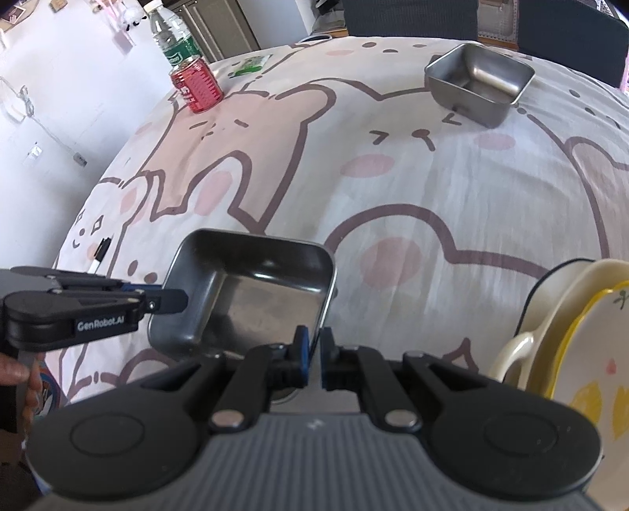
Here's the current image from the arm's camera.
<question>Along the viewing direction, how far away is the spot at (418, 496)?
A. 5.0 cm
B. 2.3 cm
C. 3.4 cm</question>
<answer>C.</answer>
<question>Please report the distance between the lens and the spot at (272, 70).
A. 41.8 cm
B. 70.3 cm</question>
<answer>A.</answer>
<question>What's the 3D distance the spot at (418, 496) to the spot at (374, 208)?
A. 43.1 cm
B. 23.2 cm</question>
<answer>B.</answer>
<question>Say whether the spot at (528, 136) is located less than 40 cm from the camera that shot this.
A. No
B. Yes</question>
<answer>B.</answer>
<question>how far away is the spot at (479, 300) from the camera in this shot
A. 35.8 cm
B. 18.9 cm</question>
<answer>B.</answer>
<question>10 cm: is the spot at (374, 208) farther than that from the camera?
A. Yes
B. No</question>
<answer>A.</answer>
